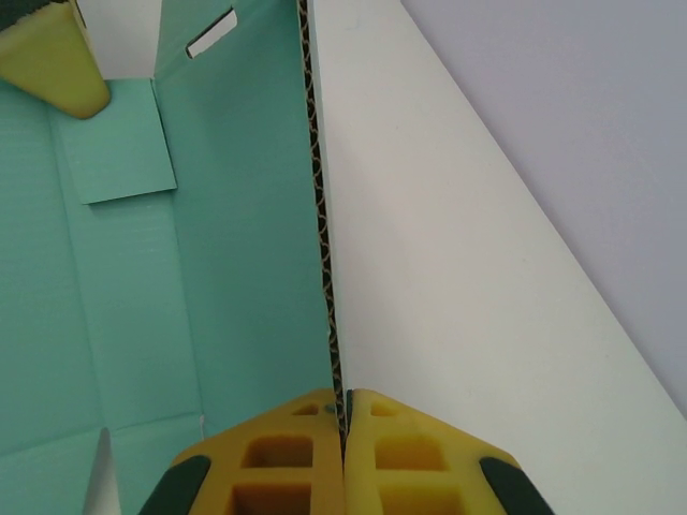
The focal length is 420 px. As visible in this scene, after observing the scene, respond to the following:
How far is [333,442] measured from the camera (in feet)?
0.225

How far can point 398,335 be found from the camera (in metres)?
0.317

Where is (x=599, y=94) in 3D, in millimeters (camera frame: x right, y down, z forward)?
(286, -183, 469)

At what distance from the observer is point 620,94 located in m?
0.454

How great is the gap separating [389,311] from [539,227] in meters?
0.288

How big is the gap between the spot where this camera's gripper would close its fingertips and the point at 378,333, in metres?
0.216

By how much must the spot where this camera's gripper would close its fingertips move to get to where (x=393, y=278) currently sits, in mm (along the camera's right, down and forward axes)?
(37, -18, 247)

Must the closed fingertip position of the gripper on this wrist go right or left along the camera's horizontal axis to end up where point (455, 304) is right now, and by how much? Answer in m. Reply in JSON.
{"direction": "right", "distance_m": 0.095}

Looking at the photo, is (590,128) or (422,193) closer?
(422,193)

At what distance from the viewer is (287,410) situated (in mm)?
80

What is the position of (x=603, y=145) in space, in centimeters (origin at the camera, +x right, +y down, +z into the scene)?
(29.7, -12.9, 47.9)

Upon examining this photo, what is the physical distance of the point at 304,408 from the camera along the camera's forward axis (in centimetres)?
8.2

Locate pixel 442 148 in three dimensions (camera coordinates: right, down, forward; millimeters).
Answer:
(111, -124, 480)

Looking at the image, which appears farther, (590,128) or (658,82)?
(590,128)

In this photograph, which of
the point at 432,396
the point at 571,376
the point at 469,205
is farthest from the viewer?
the point at 469,205

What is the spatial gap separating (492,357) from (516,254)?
0.476ft

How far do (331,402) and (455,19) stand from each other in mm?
625

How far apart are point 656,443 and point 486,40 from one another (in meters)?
0.511

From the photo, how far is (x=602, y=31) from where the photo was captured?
45.2 centimetres

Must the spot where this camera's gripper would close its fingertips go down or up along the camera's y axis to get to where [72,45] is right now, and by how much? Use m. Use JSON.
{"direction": "up", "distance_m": 0.113}

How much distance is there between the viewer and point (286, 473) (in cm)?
6.1

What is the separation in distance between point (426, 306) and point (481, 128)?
0.319m

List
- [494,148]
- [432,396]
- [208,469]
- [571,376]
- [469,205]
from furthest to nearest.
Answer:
[494,148]
[469,205]
[571,376]
[432,396]
[208,469]

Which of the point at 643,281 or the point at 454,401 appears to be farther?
the point at 643,281

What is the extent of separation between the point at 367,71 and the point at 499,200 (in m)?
0.213

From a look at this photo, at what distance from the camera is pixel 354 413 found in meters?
0.079

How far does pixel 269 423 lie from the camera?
0.076m
